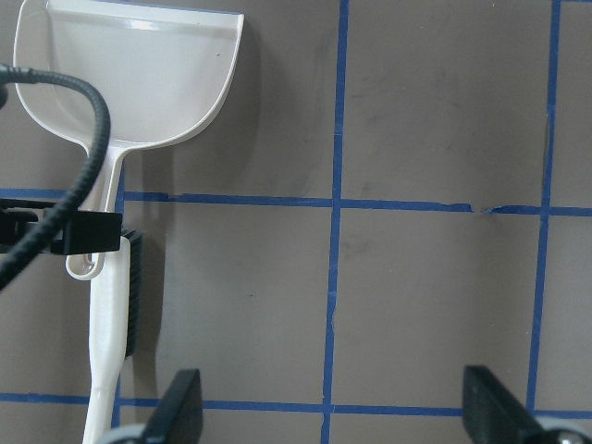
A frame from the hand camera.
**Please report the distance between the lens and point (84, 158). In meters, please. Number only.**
0.479

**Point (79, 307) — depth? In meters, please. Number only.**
0.488

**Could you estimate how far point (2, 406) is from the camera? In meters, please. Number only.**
0.495

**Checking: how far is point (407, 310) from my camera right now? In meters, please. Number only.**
0.489

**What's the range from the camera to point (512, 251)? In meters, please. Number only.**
0.486

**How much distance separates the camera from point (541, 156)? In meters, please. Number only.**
0.480

